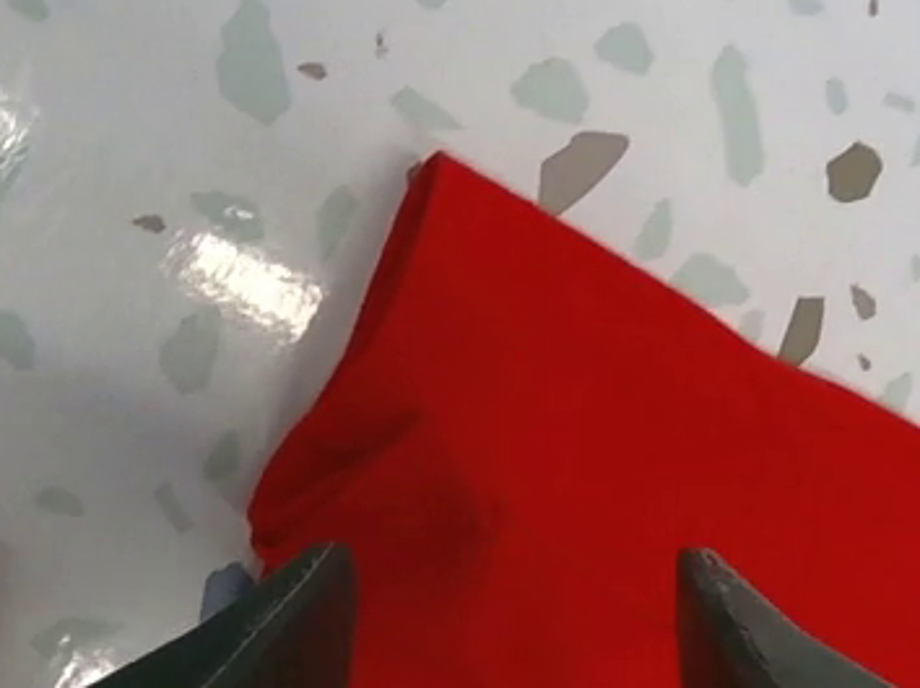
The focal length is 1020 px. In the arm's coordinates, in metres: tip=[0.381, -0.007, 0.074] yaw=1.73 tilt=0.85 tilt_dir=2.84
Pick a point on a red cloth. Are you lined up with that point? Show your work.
Red cloth: at (536, 424)
Spot straight below the gripper: (390, 497)
Gap right in the picture ~ 0.034 m
Gap up in the picture ~ 0.012 m
Picture right, in the arm's axes = (cos(yaw), sin(yaw)) = (cos(1.73), sin(1.73)) = (-0.159, 0.987)
Picture up, in the arm's axes = (-sin(yaw), cos(yaw)) = (-0.987, -0.159)
Move = gap right * picture right + gap up * picture up = 0.034 * (-0.159, 0.987) + 0.012 * (-0.987, -0.159) = (-0.017, 0.032) m
Target = tip + move = (0.381, -0.007) + (-0.017, 0.032) = (0.364, 0.025) m
Distance to move = sqrt((-0.017)**2 + 0.032**2) = 0.036 m
Lined up (within 0.02 m)? 0.036 >= 0.02, so no
